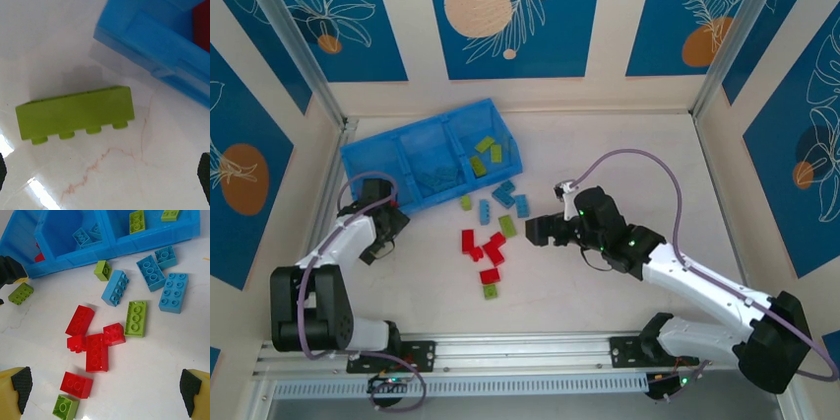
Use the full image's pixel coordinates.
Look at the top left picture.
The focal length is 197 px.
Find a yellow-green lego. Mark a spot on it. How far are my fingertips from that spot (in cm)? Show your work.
Where the fingertips would meet: at (100, 163), depth ≈ 9.4 cm
Yellow-green lego: at (74, 114), depth ≈ 10.5 cm
Forward = object depth - fingertip depth = 10.5 - 9.4 = 1.1 cm
Right of the fingertips ≈ -1.4 cm
Down from the fingertips ≈ -2.2 cm
Straight-line distance = sqrt(forward^2 + right^2 + down^2) = sqrt(1.1^2 + (-1.4)^2 + (-2.2)^2) = 2.8 cm
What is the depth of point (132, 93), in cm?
14.0
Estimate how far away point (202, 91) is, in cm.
10.2
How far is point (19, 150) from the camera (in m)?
0.135
